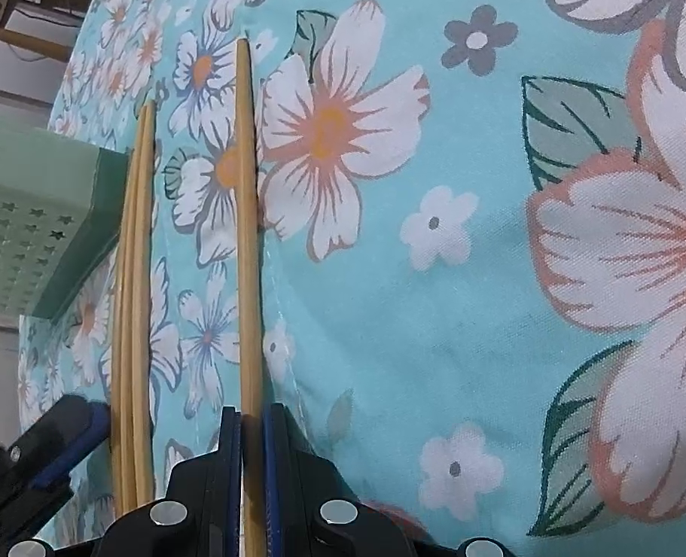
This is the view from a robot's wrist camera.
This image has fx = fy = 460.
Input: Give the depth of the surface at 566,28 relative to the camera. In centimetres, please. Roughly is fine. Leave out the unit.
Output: 7
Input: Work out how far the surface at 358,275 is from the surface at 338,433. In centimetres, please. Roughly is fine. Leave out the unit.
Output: 4
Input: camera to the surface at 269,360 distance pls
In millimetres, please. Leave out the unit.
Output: 123
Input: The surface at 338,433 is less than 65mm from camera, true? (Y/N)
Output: N
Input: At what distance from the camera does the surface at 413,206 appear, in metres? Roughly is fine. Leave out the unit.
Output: 0.10
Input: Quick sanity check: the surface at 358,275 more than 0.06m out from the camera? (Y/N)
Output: Y
